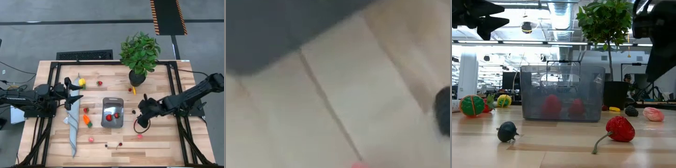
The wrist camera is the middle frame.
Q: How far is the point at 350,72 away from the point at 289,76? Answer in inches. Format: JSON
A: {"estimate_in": 1.6}
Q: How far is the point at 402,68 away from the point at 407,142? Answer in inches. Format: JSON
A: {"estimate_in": 1.7}
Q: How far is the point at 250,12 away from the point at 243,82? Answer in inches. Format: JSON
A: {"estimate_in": 2.8}
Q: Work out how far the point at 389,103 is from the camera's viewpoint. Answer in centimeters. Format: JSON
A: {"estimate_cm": 19.3}
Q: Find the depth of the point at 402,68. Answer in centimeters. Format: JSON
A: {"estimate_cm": 19.6}
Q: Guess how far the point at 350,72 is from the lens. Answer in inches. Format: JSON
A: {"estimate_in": 8.1}
